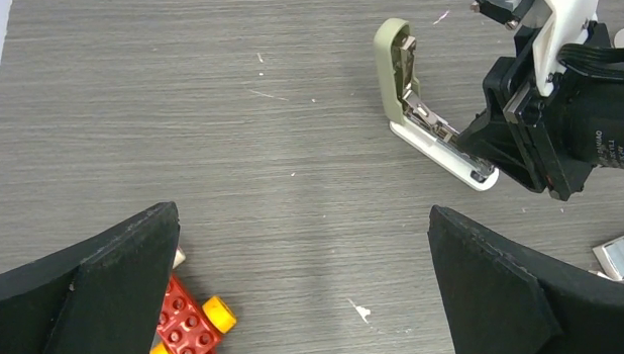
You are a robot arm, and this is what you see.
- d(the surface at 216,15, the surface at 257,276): 25 cm.
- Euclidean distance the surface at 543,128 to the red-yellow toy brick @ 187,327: 26 cm.
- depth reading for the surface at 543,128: 22 cm.
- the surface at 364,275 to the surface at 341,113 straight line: 14 cm.
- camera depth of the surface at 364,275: 36 cm.
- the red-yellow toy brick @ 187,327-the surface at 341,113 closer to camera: The red-yellow toy brick @ 187,327.
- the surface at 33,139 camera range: 38 cm.
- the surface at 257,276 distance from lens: 36 cm.
